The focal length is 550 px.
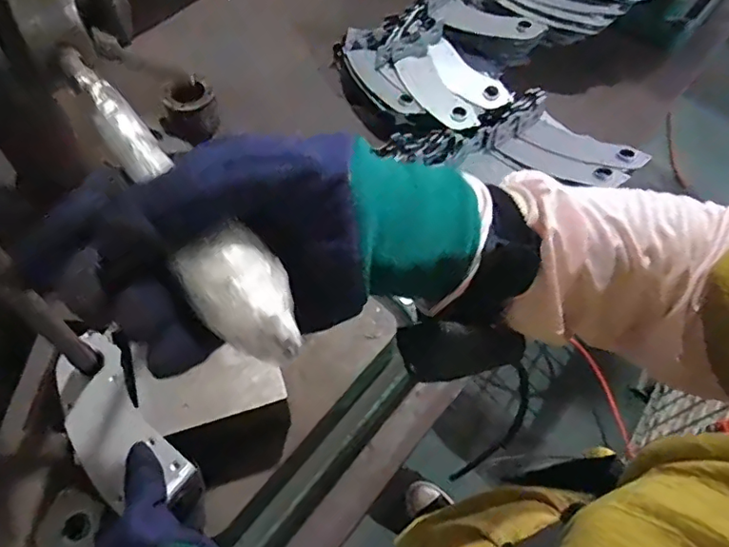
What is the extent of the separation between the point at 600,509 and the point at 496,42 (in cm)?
78.5

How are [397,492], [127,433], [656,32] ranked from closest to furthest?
[127,433] → [656,32] → [397,492]

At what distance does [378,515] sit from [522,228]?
3.669 feet

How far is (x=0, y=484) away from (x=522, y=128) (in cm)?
79.5

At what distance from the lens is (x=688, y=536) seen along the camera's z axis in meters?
0.222

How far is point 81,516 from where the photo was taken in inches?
20.05

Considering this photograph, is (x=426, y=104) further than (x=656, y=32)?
No

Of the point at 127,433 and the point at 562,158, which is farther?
the point at 562,158

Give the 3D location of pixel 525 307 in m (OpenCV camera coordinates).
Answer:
(0.085, 0.018, 0.290)

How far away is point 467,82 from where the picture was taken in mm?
845

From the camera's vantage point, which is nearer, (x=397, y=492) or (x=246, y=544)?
(x=246, y=544)

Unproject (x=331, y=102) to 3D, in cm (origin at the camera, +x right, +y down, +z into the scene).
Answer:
(-5.2, -27.4, 86.2)

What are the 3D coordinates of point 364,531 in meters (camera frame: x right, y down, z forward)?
(0.001, 0.567, 1.233)

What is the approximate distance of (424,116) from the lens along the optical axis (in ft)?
2.693

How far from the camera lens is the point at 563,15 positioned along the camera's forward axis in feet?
2.841

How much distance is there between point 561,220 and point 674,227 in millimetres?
72

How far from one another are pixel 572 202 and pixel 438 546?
262 millimetres

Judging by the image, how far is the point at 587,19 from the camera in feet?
2.863

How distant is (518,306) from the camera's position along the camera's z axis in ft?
0.951

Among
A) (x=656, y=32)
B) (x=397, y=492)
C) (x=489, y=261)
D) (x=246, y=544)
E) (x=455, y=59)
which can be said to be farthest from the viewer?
(x=397, y=492)

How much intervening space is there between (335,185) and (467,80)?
27.81 inches

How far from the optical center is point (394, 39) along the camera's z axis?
862 mm

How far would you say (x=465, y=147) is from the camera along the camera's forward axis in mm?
790
